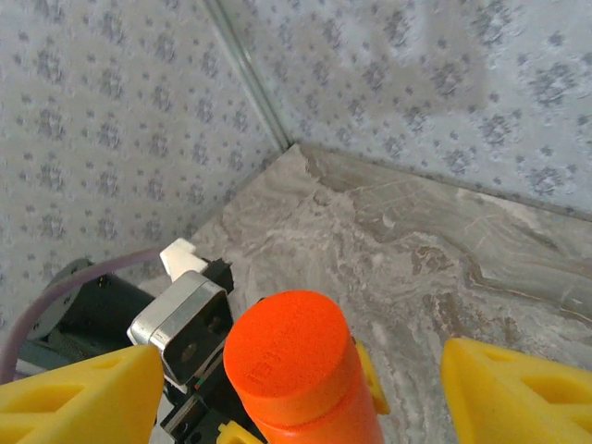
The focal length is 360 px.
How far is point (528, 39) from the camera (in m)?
0.350
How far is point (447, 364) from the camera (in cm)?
9.1
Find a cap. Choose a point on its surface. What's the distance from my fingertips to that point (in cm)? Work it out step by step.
Where the fingertips would meet: at (301, 359), depth ≈ 9.3 cm
Cap: at (285, 347), depth ≈ 12.9 cm
Ahead = object depth − fingertip depth = 12.9 − 9.3 = 3.6 cm
Right of the fingertips ≈ -0.5 cm
Down from the fingertips ≈ 0.9 cm
Total distance = √(ahead² + right² + down²) = √(3.6² + (-0.5)² + 0.9²) = 3.7 cm
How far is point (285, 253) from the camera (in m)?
0.585
